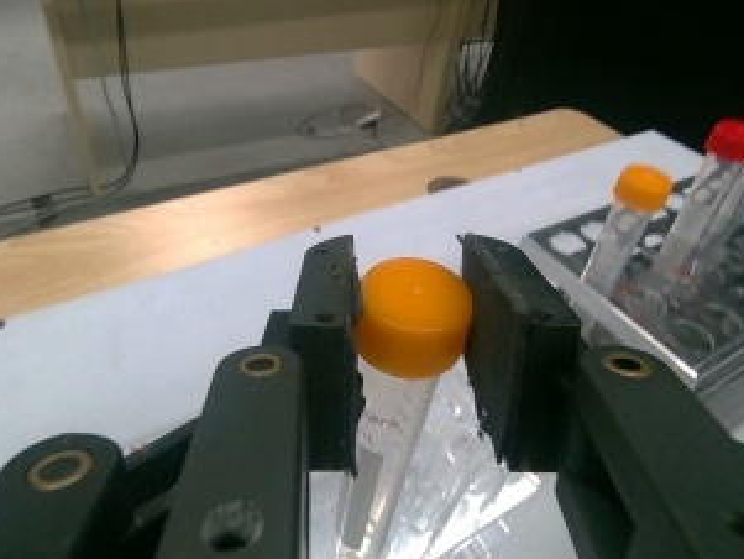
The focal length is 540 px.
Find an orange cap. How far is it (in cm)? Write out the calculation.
Location: (643, 184)
Edge pixels: (621, 178), (666, 197)
Size in the image = √((666 - 621)² + (197 - 178)²) = 49 px
Real size ≈ 1.9 cm
Depth = focal length × real size / size in the image = 540 × 1.9 / 49 = 20.9 cm
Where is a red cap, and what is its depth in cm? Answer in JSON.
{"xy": [737, 137], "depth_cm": 24.4}
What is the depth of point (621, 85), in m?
1.201
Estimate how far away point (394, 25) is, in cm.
161.9
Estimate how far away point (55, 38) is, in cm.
123.9
